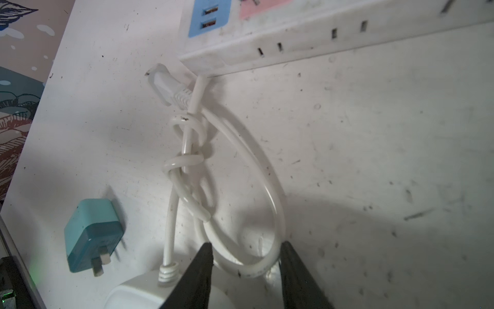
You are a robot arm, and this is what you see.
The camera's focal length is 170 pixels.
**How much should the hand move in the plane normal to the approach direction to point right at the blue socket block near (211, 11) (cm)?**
It's 2.2 cm left and 11.5 cm up in the gripper's frame.

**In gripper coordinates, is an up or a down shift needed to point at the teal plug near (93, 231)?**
For pointing at the teal plug near (93, 231), the required vertical shift in the tool frame is down.

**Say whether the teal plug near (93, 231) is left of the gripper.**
yes

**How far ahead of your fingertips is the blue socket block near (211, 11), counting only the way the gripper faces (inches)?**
Around 3.5 in to go.

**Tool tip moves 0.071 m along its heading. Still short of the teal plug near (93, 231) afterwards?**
no

